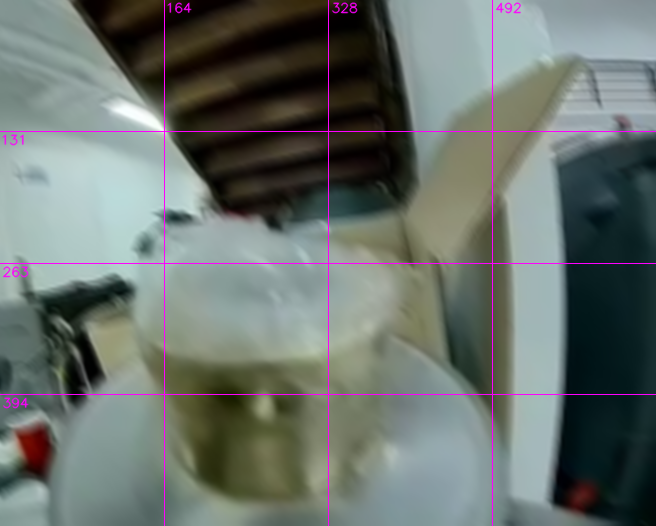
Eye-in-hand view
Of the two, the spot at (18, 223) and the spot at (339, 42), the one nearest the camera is the spot at (339, 42).
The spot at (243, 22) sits 1.6 m from the camera.
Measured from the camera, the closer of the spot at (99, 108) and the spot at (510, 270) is the spot at (510, 270).
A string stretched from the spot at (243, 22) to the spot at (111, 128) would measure 2.4 m.
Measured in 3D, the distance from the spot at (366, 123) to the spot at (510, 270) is 1.8 m.
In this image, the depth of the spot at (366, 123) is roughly 2.2 m.
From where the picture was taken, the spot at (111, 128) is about 3.2 m away.
